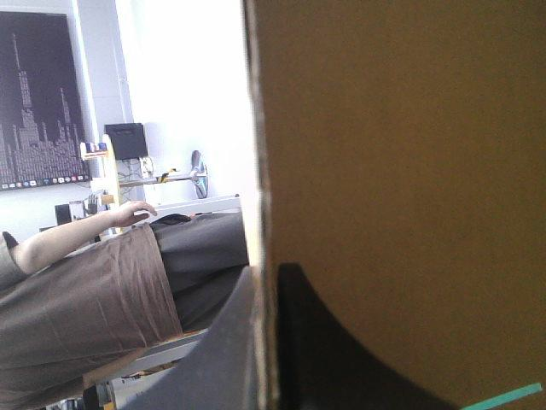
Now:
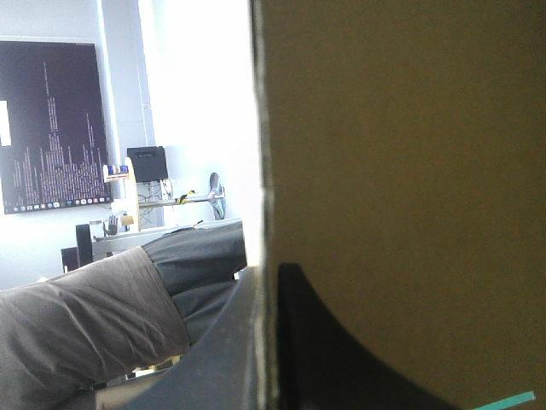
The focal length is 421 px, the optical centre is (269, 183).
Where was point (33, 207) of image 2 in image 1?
[9, 185]
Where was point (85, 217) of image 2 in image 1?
[64, 196]
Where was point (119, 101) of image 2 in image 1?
[95, 75]
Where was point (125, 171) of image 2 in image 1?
[104, 148]
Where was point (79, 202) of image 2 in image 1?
[57, 180]
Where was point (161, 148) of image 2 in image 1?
[140, 125]
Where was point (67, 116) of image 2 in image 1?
[40, 91]
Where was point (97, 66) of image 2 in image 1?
[70, 38]
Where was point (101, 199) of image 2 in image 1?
[80, 177]
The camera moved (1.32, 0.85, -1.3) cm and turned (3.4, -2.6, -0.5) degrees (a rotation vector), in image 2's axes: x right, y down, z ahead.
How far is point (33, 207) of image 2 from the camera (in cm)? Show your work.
Same point in image 1: (9, 185)
Lens distortion: small
Without the rotation = (9, 185) rotated by (-3.4, 2.6, 0.5) degrees = (34, 208)
Disparity in x = 34 - 33 = 1 px, too small to triangulate
Estimated depth ≈ 333.6 cm
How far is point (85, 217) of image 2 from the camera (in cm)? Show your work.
Same point in image 1: (64, 196)
Lens distortion: small
Without the rotation = (64, 196) rotated by (-3.4, 2.6, 0.5) degrees = (86, 219)
Disparity in y = 219 - 217 = 2 px, too small to triangulate
Estimated depth ≈ 345.5 cm
